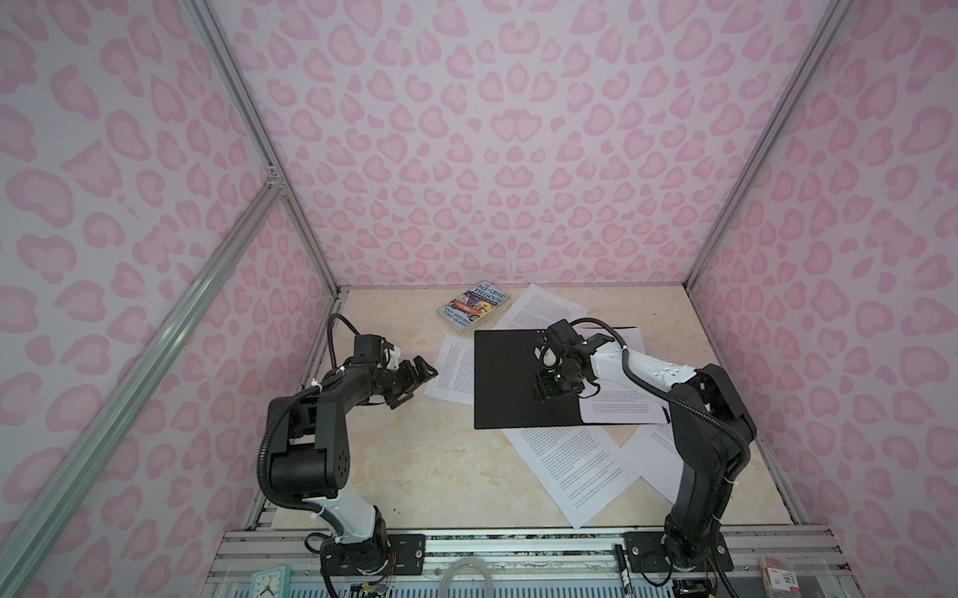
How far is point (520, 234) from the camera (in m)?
1.121
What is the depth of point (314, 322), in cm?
116.5
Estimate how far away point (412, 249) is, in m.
1.155
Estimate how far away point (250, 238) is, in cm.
81.2
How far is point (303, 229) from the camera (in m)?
1.063
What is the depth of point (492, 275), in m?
1.242
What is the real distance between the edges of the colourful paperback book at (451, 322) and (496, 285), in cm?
19.6
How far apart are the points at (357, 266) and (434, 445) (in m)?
0.640
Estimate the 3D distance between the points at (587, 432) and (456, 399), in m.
0.336
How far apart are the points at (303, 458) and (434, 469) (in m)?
0.436
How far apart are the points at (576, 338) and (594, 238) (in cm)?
48.6
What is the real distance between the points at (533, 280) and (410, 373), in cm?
57.4
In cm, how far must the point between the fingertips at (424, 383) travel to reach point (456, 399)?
9.5
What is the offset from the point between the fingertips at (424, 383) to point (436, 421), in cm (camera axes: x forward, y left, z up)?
-2.1, -3.4, -9.3
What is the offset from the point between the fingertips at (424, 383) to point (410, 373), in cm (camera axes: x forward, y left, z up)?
-10.2, 1.2, 4.1
